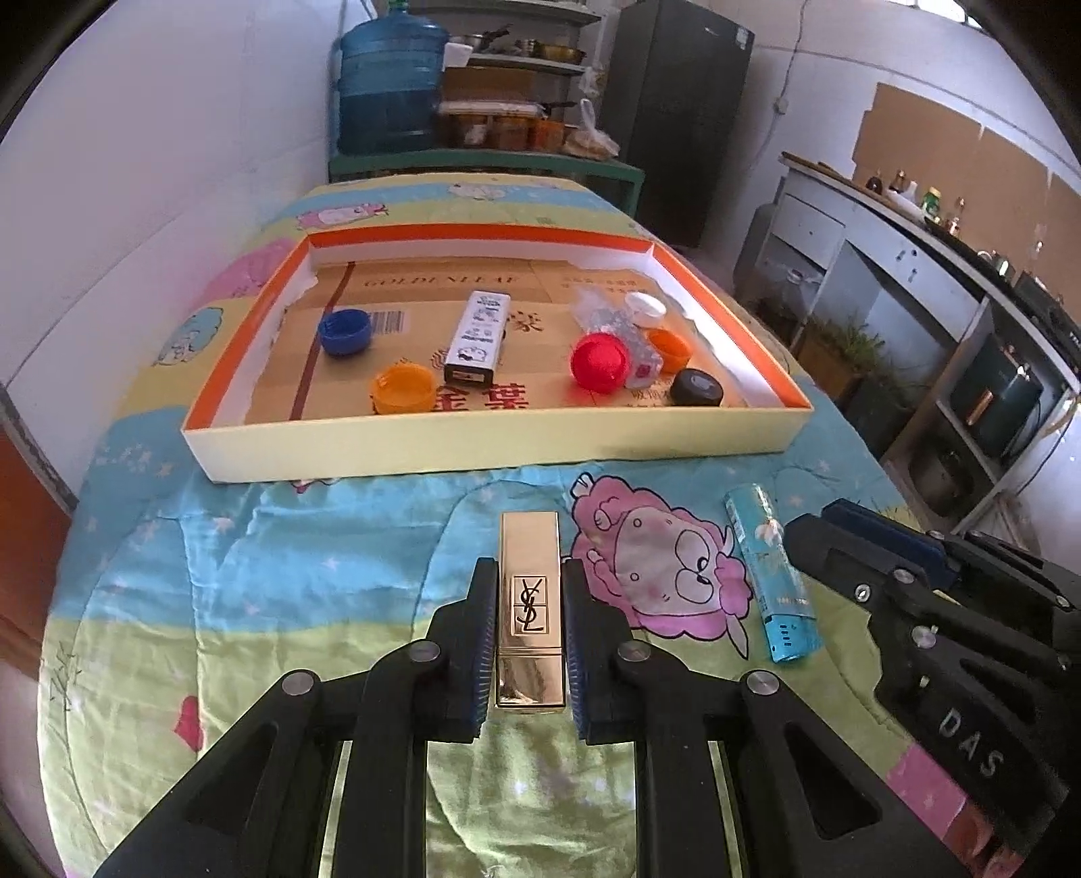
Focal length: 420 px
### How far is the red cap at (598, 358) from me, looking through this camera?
approximately 20.4 cm

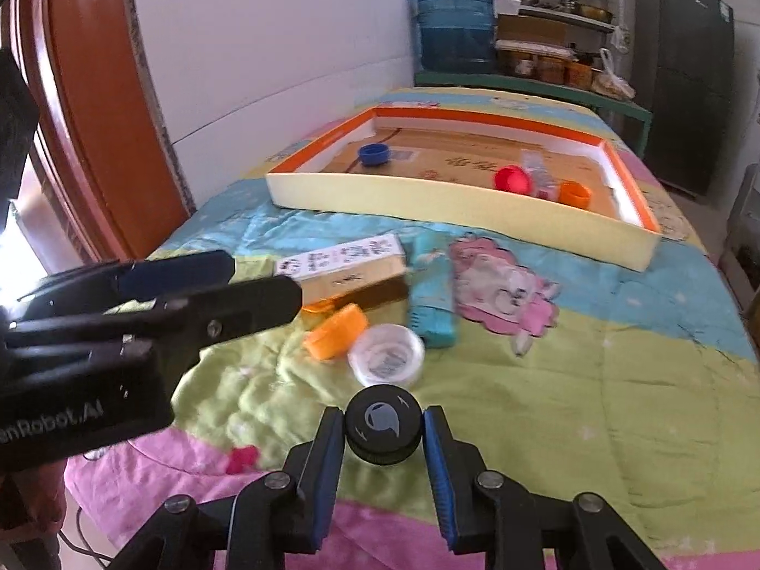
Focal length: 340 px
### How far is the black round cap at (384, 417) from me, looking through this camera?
approximately 11.8 cm

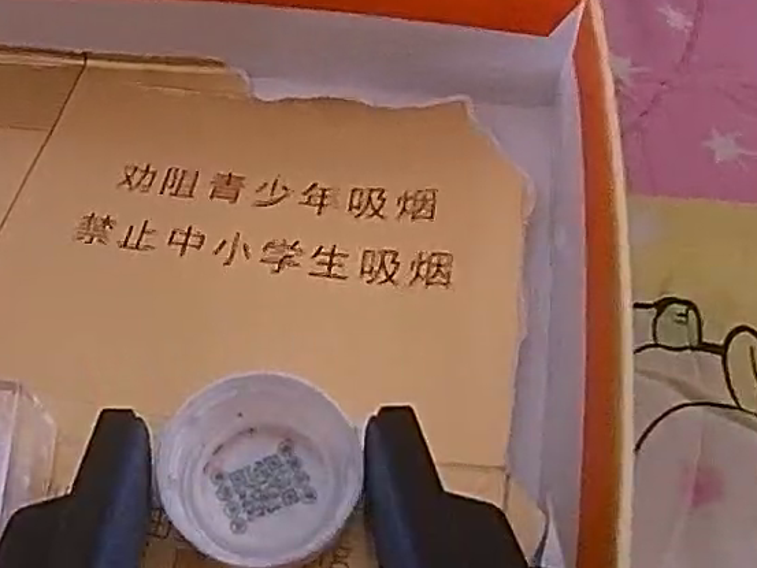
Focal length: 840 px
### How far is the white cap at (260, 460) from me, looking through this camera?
approximately 12.3 cm

